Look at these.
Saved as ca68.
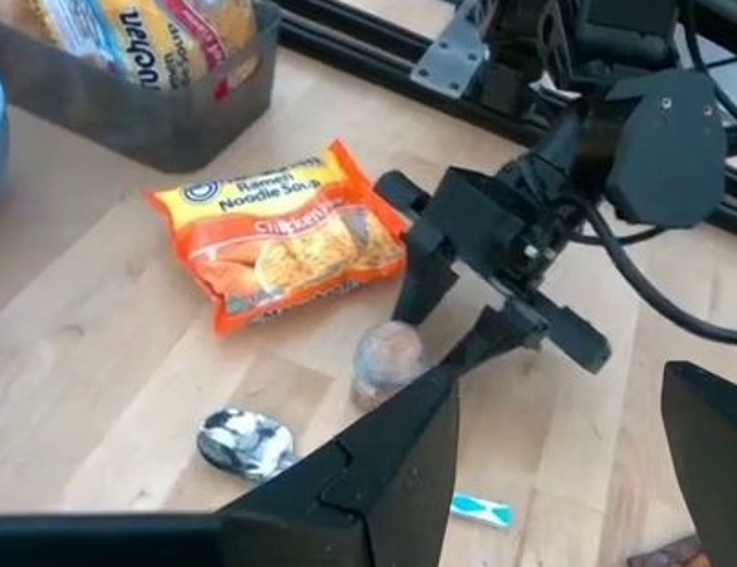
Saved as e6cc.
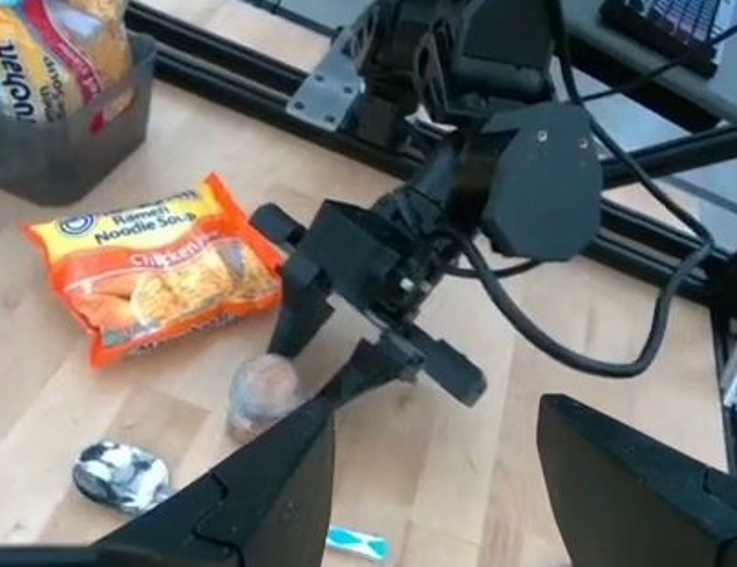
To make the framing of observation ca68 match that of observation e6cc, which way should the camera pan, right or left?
Right
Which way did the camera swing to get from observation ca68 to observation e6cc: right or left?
Right
